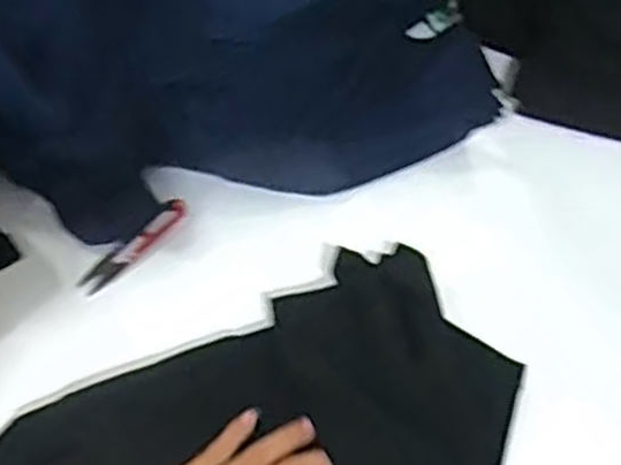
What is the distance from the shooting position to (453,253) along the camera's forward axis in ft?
2.421

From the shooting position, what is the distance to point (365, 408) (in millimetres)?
654

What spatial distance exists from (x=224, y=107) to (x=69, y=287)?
0.220 m

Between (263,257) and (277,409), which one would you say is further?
(263,257)

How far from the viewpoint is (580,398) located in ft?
2.160

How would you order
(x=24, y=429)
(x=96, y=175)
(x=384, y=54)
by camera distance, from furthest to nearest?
(x=384, y=54) > (x=96, y=175) > (x=24, y=429)

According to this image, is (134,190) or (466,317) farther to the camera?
(134,190)

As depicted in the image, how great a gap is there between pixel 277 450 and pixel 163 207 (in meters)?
0.270

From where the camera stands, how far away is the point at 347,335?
671 millimetres

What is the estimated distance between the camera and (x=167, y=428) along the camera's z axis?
0.631 m

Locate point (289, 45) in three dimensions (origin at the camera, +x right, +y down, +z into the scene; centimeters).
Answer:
(-2.0, -17.6, 80.6)

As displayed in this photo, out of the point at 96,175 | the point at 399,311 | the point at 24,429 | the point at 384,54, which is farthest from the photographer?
the point at 384,54

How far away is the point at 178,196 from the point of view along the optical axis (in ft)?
2.607

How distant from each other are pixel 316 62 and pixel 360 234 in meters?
0.181

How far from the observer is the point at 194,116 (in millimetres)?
805

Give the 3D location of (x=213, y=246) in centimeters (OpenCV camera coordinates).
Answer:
(-8.5, 1.3, 75.5)

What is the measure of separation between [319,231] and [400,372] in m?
0.153

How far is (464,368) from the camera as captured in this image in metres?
0.675

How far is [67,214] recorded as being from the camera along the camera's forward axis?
0.805 m

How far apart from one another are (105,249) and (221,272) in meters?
0.111

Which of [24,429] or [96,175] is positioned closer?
[24,429]

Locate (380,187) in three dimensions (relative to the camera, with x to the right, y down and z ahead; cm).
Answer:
(6.5, -4.2, 79.4)

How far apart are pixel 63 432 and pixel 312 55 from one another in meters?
0.412
